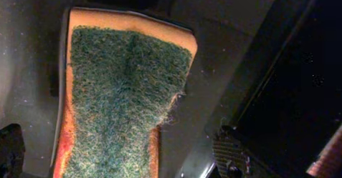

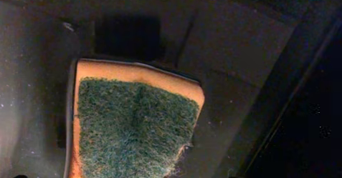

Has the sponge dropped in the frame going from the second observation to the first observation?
no

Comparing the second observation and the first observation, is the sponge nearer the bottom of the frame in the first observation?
no

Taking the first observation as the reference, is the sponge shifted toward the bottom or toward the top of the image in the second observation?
toward the bottom

